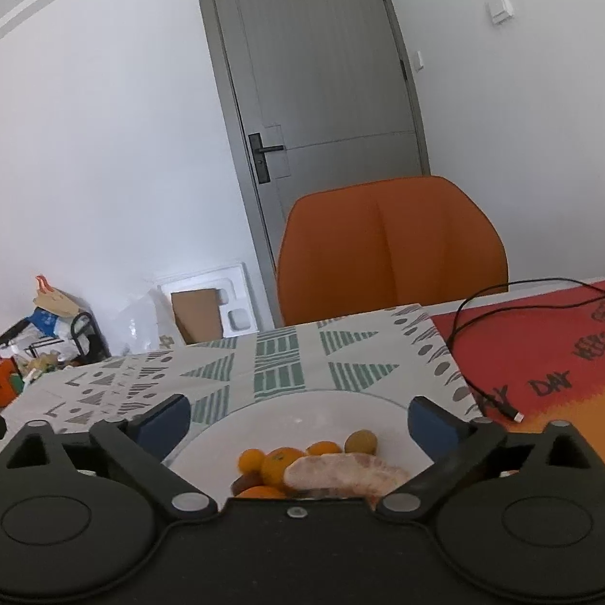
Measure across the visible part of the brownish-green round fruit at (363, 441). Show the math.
Physical span: about 2.5 cm
Edge pixels: (345, 440), (378, 443)
Span in pixels = sqrt((378 - 345)^2 + (443 - 440)^2) = 33 px
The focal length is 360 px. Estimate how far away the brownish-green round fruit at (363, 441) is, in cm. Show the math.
Distance from the camera = focal length * physical span / span in pixels = 360 * 2.5 / 33 = 27.3 cm
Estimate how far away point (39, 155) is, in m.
1.46
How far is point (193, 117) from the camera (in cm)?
144.5
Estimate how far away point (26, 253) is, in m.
1.67
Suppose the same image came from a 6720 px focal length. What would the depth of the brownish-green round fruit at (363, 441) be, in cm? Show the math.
Distance from the camera = focal length * physical span / span in pixels = 6720 * 2.5 / 33 = 509.1 cm
